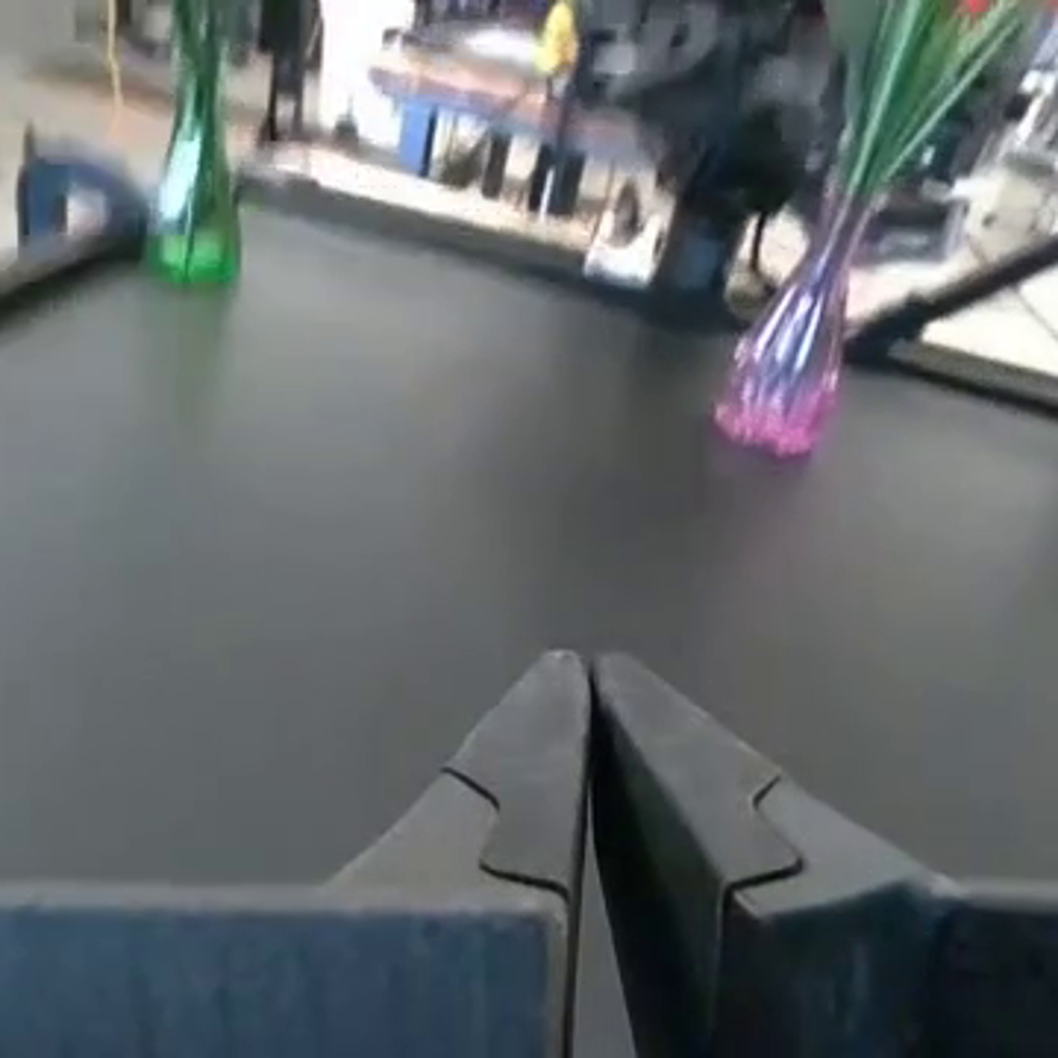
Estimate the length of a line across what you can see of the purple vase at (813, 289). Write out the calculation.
Real span ≈ 14.1 cm
Opposite edges: (761, 447), (844, 199)
Span in the image = √((844 − 761)² + (447 − 199)²) = 262 px
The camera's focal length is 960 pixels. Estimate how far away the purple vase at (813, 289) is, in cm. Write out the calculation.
Depth = focal length × real span ÷ span in the image = 960 × 14.1 ÷ 262 = 51.7 cm
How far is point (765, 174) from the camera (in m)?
0.661
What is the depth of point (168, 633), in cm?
33.2
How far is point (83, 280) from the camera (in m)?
0.564
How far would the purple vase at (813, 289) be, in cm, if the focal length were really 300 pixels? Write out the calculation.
Depth = focal length × real span ÷ span in the image = 300 × 14.1 ÷ 262 = 16.1 cm
